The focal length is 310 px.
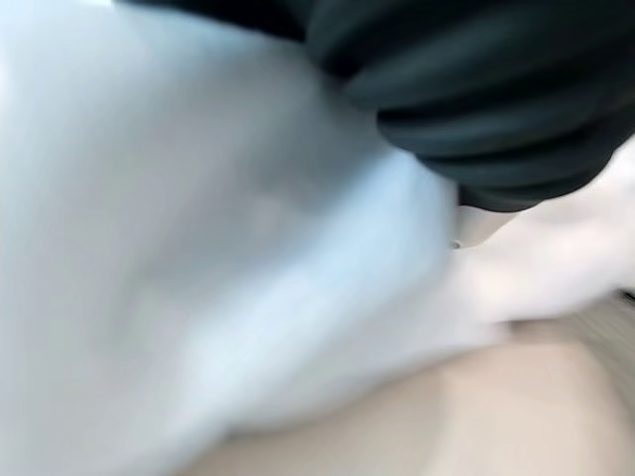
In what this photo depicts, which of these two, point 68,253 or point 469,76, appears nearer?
point 469,76

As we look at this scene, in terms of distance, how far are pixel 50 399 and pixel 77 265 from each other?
44 millimetres

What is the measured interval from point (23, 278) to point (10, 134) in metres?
0.043

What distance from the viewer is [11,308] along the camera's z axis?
91mm

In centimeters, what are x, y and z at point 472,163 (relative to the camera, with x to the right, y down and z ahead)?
(3.1, -1.9, 6.5)

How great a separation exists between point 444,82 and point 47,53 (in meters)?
0.114

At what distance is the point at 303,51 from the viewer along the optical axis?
0.271 ft

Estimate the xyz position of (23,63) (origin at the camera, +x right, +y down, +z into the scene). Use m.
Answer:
(-0.089, -0.057, 0.090)

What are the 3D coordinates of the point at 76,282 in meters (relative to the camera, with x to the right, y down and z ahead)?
(-0.079, 0.008, 0.100)

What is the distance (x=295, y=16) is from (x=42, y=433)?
0.140 m

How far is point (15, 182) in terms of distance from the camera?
0.094 metres

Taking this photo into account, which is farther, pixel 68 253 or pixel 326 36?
pixel 68 253

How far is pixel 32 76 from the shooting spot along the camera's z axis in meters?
0.091

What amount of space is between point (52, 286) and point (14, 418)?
4.2 centimetres

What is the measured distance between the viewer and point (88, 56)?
3.60 inches

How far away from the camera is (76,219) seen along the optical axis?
0.099 meters

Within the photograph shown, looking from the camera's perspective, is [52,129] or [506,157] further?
[52,129]

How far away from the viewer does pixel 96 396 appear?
10.7 centimetres

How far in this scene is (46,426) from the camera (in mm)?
99

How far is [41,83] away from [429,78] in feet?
0.364

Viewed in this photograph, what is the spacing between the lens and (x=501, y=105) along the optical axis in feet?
0.167
